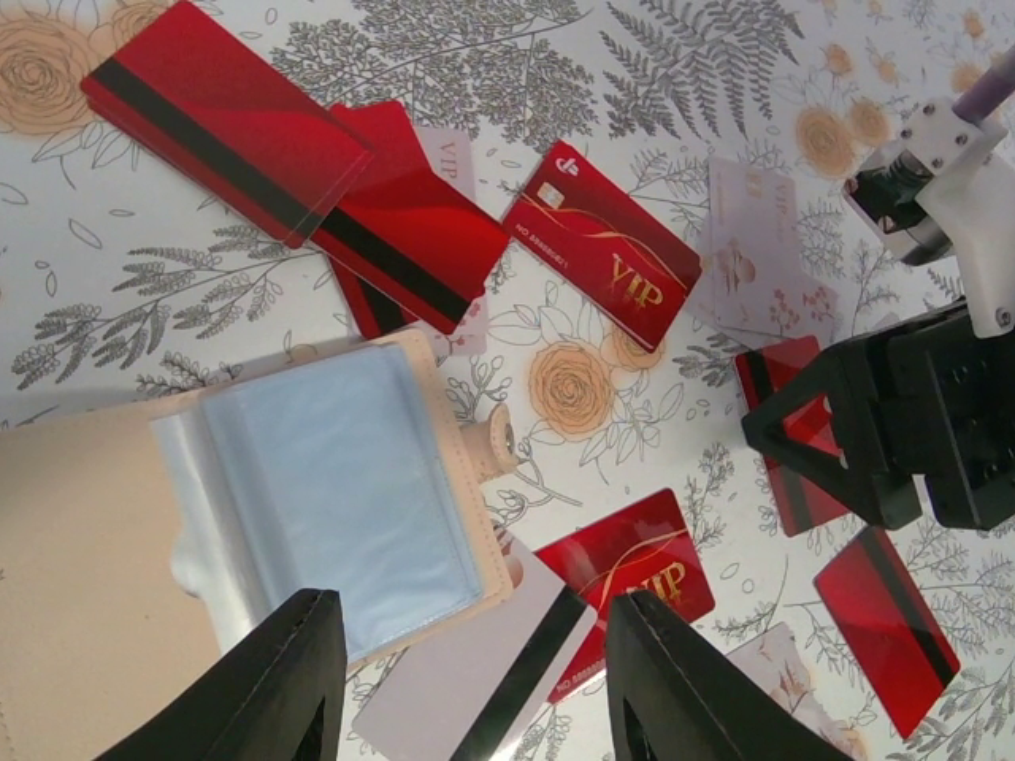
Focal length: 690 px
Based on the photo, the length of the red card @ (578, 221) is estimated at 3 in.
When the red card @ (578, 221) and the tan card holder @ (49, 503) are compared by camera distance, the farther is the red card.
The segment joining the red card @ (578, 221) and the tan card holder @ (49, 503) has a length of 9 in.
